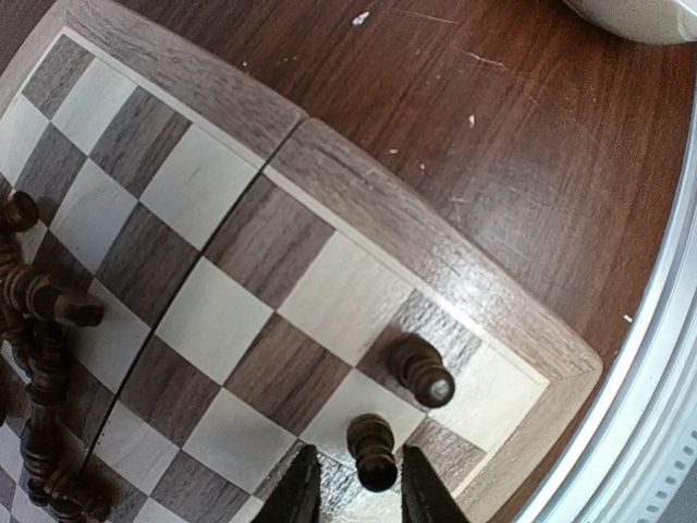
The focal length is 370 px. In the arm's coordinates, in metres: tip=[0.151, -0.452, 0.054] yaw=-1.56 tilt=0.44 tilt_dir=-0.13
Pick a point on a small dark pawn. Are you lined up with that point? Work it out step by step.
Small dark pawn: pixel (371, 438)
Spot straight below the gripper: (362, 462)
Offset right in the image ≈ 0.003 m
Offset up in the image ≈ 0.004 m
Image right, in the arm's axes = (cos(yaw), sin(yaw)) = (cos(-1.56), sin(-1.56)) = (0.011, -1.000)
Image up, in the arm's axes = (-sin(yaw), cos(yaw)) = (1.000, 0.011)
Move = offset right * image right + offset up * image up = 0.003 * (0.011, -1.000) + 0.004 * (1.000, 0.011) = (0.004, -0.003) m
Goal = tip + move = (0.151, -0.452) + (0.004, -0.003) = (0.155, -0.455) m
Distance to move = sqrt(0.004^2 + (-0.003)^2) = 0.005 m
Lined up (within 0.02 m)? 0.005 < 0.02, so yes
